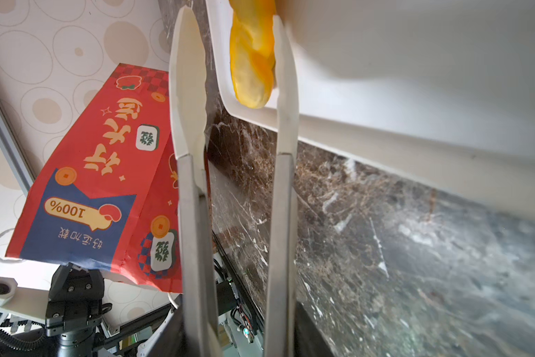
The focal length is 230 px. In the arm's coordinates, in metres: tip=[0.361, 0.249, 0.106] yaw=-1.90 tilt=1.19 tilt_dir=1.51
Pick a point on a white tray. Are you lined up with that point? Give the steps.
White tray: pixel (436, 65)
Spot straight below the gripper: (400, 237)
Offset right in the picture ≈ -0.020 m (as if seen from straight overhead; perspective puts the point's pixel right of the landing spot)
Offset up in the picture ≈ 0.074 m
Picture right, in the arm's axes = (cos(yaw), sin(yaw)) = (cos(-1.90), sin(-1.90)) = (-0.323, -0.946)
Picture up, in the arm's axes = (-sin(yaw), cos(yaw)) = (0.946, -0.323)
Move = offset right × picture right + offset up × picture up = -0.020 × (-0.323, -0.946) + 0.074 × (0.946, -0.323) = (0.076, -0.005) m
Target = tip + move = (0.361, 0.249) + (0.076, -0.005) = (0.437, 0.244) m
Distance to move = √(0.076² + (-0.005)²) = 0.076 m
Lined up (within 0.02 m)? 0.076 ≥ 0.02, so no
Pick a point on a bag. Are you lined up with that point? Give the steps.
Bag: pixel (98, 219)
Spot straight below the gripper: (400, 237)
Offset right in the picture ≈ -0.188 m
Offset up in the picture ≈ -0.104 m (as if seen from straight overhead; perspective puts the point's pixel above the landing spot)
Picture right, in the arm's axes = (cos(yaw), sin(yaw)) = (cos(-1.90), sin(-1.90)) = (-0.323, -0.946)
Picture up, in the arm's axes = (-sin(yaw), cos(yaw)) = (0.946, -0.323)
Move = offset right × picture right + offset up × picture up = -0.188 × (-0.323, -0.946) + (-0.104) × (0.946, -0.323) = (-0.038, 0.211) m
Target = tip + move = (0.361, 0.249) + (-0.038, 0.211) = (0.323, 0.460) m
Distance to move = √((-0.038)² + 0.211²) = 0.214 m
Lined up (within 0.02 m)? 0.214 ≥ 0.02, so no
